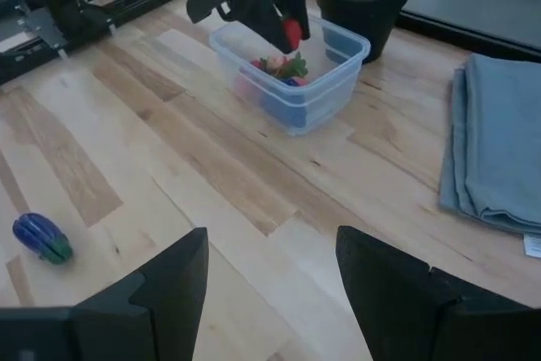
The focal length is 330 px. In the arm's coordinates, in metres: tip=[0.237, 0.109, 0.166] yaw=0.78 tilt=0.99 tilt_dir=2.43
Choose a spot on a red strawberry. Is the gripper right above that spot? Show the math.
Red strawberry: pixel (289, 24)
Where the gripper would land: (282, 343)
Offset right in the image ≈ 0.029 m
Offset up in the image ≈ 0.311 m
Image right, in the arm's axes = (cos(yaw), sin(yaw)) = (cos(0.78), sin(0.78)) = (0.711, 0.703)
Image up, in the arm's axes = (-sin(yaw), cos(yaw)) = (-0.703, 0.711)
Move = offset right · image right + offset up · image up = 0.029 · (0.711, 0.703) + 0.311 · (-0.703, 0.711) = (-0.198, 0.242) m
Target = tip + move = (0.237, 0.109) + (-0.198, 0.242) = (0.039, 0.351) m
Distance to move = √((-0.198)² + 0.242²) = 0.313 m
Lined up (within 0.02 m)? 0.313 ≥ 0.02, so no
